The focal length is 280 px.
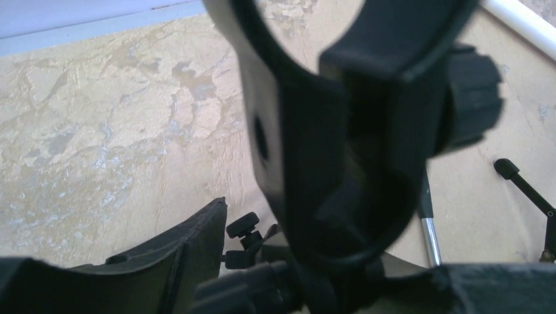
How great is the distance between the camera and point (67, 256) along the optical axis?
0.682 ft

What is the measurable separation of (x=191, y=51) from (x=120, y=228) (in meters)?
0.177

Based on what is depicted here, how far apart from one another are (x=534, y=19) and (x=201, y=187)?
18.00 inches

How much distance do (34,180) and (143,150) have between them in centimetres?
8.2

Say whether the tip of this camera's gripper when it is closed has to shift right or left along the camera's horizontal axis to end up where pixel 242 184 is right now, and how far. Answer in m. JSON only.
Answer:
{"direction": "left", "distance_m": 0.027}

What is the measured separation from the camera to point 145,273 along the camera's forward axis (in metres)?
0.058

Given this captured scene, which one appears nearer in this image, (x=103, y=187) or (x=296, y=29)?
(x=103, y=187)

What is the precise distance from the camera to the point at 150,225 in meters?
0.225

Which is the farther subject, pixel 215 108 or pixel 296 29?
pixel 296 29

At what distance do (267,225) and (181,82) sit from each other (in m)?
0.157

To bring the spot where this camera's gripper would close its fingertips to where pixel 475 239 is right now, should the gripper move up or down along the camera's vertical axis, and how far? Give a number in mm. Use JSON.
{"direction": "down", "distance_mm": 55}

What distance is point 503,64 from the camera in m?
0.359

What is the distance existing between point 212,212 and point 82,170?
0.174 m

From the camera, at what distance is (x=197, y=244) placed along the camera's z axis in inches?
3.58

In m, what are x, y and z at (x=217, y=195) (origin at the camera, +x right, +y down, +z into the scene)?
(-0.056, 0.031, 0.242)

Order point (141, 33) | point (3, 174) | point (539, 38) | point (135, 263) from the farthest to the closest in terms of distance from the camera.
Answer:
1. point (539, 38)
2. point (141, 33)
3. point (3, 174)
4. point (135, 263)

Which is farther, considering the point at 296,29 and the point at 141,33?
the point at 296,29

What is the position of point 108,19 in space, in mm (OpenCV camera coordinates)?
(-171, -138, 274)

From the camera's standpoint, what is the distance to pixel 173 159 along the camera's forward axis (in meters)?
0.244

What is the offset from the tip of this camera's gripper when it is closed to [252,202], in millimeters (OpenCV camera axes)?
(-18, 13, 97)

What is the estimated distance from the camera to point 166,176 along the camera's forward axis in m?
0.239

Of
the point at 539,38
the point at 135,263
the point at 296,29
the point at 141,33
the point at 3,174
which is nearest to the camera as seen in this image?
the point at 135,263

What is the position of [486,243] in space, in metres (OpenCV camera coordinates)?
(0.203, 0.084, 0.276)

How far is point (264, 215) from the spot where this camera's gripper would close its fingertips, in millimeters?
99

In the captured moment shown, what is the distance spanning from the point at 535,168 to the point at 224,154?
0.346m

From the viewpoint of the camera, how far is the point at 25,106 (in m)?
0.235

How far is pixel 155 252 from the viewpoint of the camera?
0.078 metres
